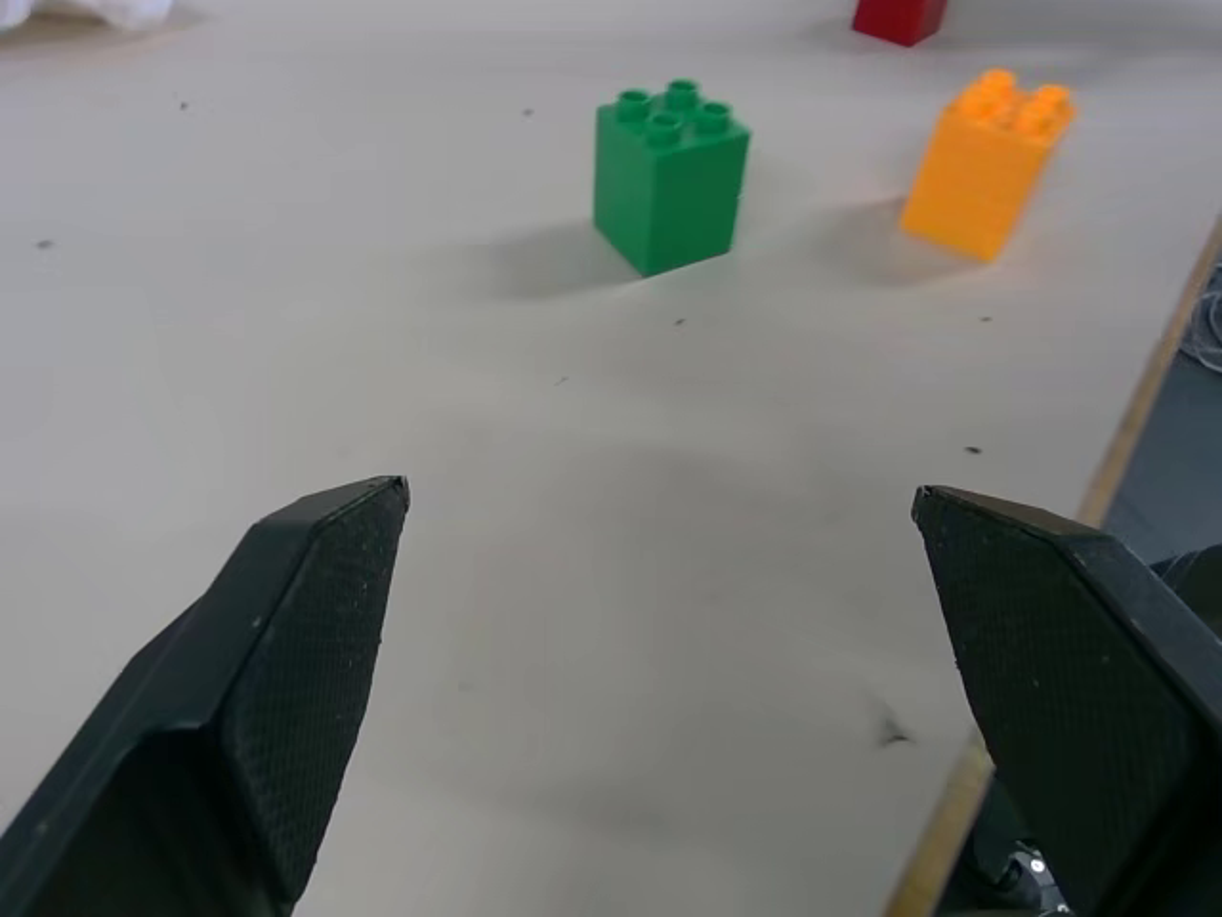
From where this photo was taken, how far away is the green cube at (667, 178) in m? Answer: 0.20
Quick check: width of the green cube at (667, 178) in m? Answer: 0.04
